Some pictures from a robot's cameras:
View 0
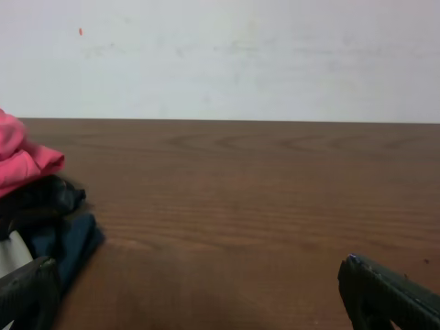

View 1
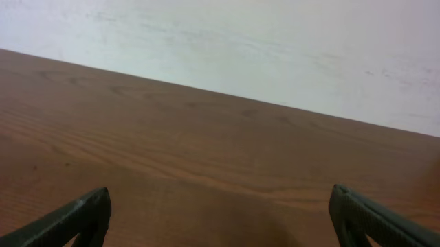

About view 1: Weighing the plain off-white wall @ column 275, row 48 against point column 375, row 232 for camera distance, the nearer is point column 375, row 232.
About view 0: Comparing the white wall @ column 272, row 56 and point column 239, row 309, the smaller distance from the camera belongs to point column 239, row 309.
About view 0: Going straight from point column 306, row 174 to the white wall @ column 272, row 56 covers 237 mm.
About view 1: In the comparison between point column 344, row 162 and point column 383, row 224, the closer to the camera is point column 383, row 224.
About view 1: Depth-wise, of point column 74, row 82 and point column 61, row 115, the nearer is point column 61, row 115.
